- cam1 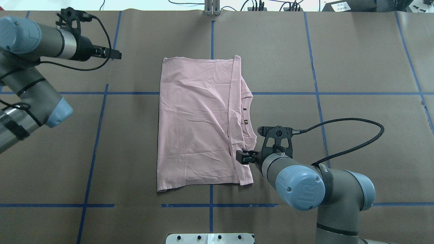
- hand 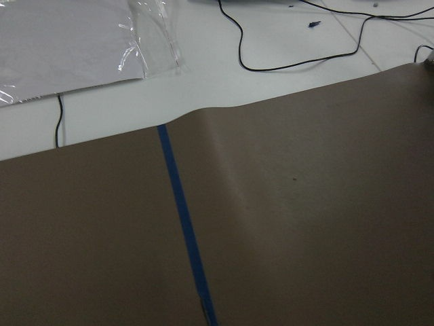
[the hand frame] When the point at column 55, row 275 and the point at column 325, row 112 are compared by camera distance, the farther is the point at column 325, row 112.
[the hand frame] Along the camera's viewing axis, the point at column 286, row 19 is 25.7 in out.
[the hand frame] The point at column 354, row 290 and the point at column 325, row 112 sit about 8.1 in from each other.
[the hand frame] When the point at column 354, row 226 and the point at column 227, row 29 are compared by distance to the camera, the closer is the point at column 354, row 226.
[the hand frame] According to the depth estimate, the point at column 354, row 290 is 10.8 in from the camera.
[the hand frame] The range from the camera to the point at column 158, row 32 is 24.5 in.
